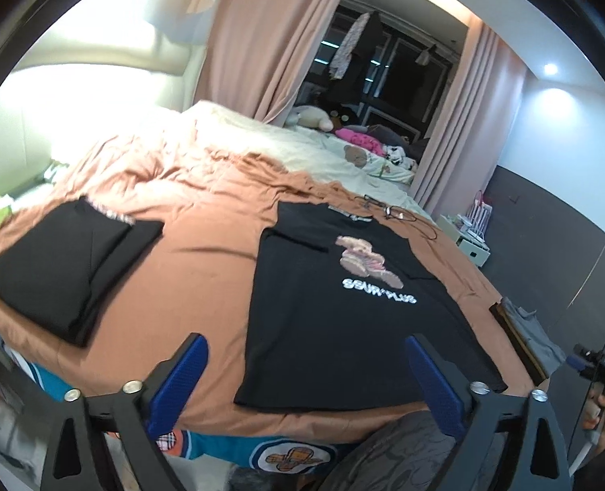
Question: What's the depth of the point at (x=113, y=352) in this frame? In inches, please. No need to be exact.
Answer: Close to 9 in.

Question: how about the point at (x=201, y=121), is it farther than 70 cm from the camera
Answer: Yes

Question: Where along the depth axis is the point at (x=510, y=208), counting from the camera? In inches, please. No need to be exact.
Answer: The camera is 58 in from the point at (x=510, y=208).

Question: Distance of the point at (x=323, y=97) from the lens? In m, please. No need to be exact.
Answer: Estimated at 1.83 m.

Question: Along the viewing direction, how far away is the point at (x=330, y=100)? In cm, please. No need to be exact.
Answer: Close to 178 cm.

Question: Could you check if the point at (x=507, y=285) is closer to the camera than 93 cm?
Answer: No

